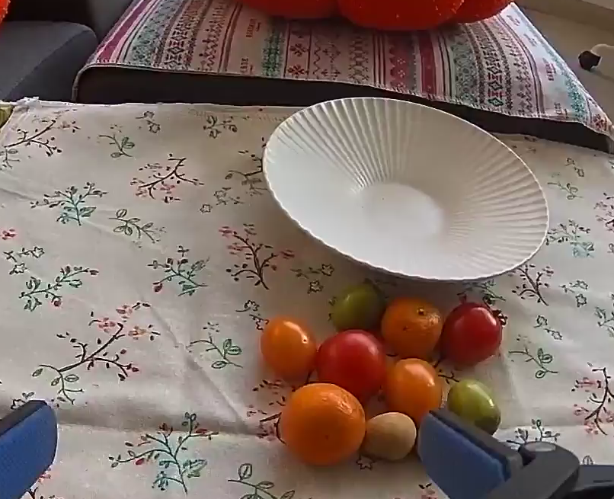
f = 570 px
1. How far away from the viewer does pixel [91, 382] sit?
30.4 cm
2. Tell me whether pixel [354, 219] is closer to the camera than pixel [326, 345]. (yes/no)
No
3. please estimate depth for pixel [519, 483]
8.3 cm
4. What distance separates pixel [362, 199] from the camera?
43.7 cm
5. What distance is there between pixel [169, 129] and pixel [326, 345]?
26.1 cm
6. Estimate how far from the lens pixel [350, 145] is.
45.8 cm
